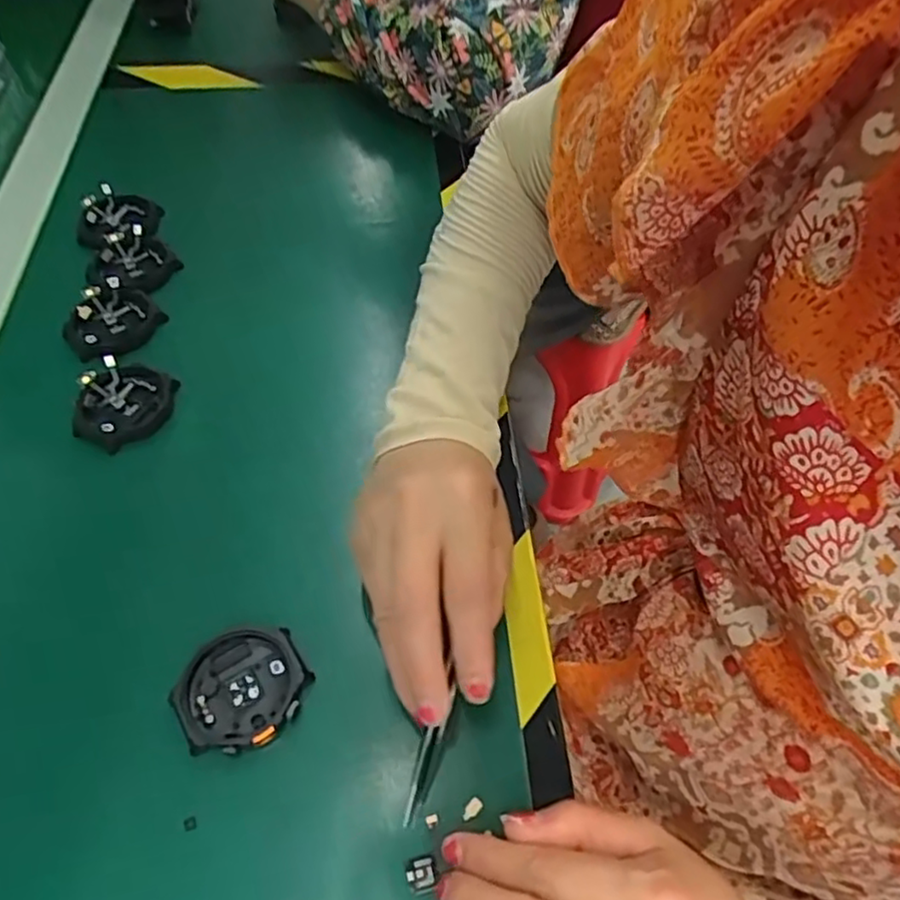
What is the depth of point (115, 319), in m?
0.390
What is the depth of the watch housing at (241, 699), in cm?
28.4
